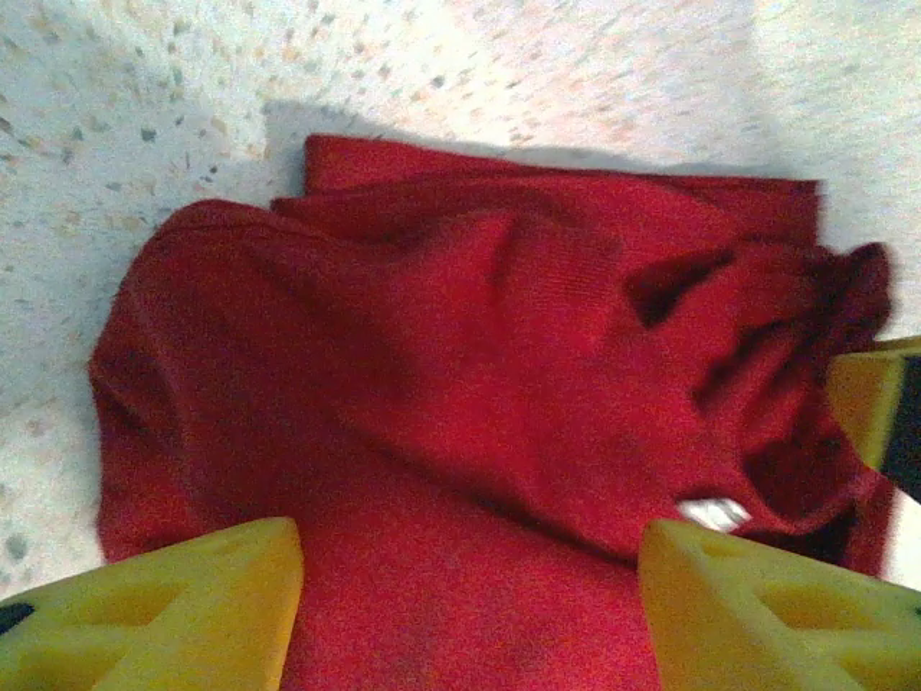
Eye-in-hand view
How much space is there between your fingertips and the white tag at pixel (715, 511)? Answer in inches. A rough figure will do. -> 4
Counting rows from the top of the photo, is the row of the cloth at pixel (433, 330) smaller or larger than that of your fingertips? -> Smaller
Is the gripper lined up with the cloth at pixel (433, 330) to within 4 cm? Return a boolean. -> True
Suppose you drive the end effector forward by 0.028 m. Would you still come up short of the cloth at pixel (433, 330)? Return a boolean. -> True
